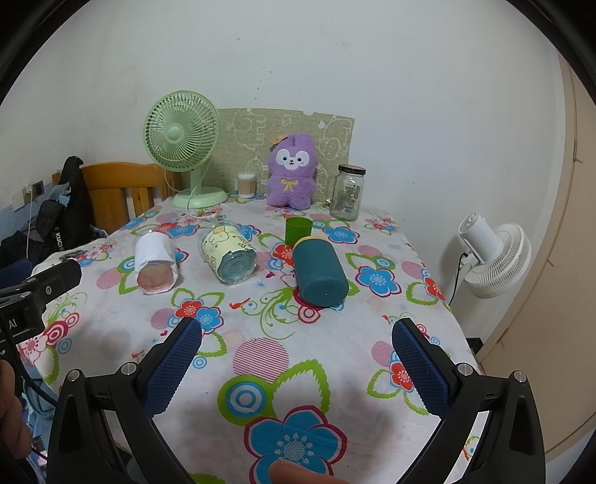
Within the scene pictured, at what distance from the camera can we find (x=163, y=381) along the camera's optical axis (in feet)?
0.21

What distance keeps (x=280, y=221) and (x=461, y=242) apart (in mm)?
711

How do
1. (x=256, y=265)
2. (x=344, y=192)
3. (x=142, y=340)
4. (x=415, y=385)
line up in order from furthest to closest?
(x=344, y=192), (x=256, y=265), (x=142, y=340), (x=415, y=385)

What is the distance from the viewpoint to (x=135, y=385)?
55mm

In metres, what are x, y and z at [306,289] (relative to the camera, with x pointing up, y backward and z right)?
(-0.043, -0.278, 0.012)

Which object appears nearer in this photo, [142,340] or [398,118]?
[142,340]

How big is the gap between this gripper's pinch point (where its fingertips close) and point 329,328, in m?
0.15

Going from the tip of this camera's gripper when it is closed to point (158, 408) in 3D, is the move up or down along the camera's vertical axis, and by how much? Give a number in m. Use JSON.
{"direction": "down", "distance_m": 0.019}

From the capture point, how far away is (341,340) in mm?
252

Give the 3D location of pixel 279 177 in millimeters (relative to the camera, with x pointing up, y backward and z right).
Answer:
(209, -599, -44)

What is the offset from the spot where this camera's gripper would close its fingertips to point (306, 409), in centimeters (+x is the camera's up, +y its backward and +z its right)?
(-10.5, -4.5, 0.8)

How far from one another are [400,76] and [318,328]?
734 mm

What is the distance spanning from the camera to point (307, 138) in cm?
60.8

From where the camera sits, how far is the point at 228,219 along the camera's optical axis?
1.720ft

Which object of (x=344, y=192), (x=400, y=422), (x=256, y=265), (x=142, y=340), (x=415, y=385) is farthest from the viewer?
(x=344, y=192)

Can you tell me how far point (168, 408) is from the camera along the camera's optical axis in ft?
0.49

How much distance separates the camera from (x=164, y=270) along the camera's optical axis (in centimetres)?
27.7

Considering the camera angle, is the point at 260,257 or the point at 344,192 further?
the point at 344,192

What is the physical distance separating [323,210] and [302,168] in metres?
0.14

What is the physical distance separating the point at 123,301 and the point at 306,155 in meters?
0.55

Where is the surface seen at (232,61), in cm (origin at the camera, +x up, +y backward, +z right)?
(60.3, -50.7, -19.9)

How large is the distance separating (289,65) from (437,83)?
0.47m

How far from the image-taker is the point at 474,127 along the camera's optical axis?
52.2 centimetres

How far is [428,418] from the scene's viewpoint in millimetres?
156

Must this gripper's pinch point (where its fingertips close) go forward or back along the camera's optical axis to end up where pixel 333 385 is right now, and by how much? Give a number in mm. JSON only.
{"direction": "forward", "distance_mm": 68}

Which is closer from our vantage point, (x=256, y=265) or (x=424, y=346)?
(x=424, y=346)

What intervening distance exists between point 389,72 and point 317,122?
29.3 centimetres
